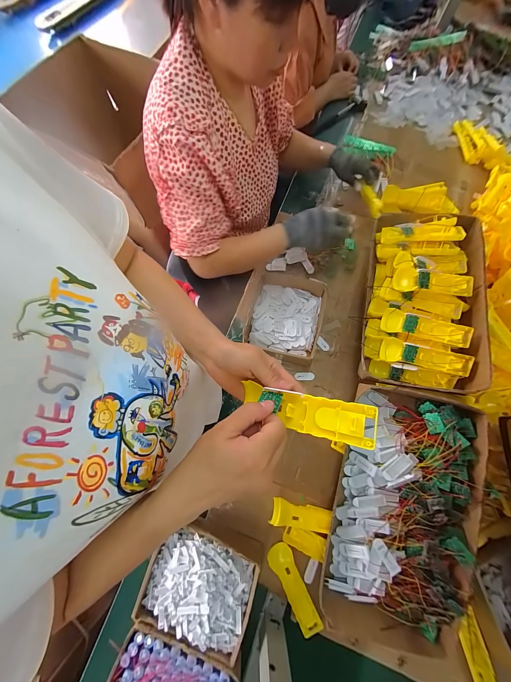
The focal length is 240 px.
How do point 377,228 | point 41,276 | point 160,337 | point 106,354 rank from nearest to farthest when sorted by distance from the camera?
point 41,276 < point 106,354 < point 160,337 < point 377,228

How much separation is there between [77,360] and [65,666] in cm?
116.6

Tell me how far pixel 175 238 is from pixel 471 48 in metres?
1.209

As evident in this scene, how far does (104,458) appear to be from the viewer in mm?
191

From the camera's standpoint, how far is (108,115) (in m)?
1.139

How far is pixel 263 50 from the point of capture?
0.378 meters

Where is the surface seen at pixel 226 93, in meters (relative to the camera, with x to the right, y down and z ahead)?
(-0.055, -0.468, 0.457)

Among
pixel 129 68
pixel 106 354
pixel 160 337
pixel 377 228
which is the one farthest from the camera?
pixel 129 68

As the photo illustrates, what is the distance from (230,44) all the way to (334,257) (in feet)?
1.517

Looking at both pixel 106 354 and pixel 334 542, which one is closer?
pixel 106 354

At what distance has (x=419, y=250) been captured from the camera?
53.5 centimetres

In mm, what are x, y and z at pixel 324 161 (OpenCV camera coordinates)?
(200, -520, 699)

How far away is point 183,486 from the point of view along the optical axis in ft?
0.721

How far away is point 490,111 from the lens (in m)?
0.848

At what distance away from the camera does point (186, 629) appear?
0.426 metres

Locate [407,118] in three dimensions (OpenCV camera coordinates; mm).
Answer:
(528, -771, 839)

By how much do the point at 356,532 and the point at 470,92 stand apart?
141.4cm

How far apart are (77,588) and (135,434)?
0.583ft

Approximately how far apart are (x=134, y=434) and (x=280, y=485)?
45.2 cm

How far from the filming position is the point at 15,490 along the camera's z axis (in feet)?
0.492

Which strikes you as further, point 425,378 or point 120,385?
point 425,378

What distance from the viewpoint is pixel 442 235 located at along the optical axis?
528 mm

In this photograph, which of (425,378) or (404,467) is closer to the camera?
(404,467)
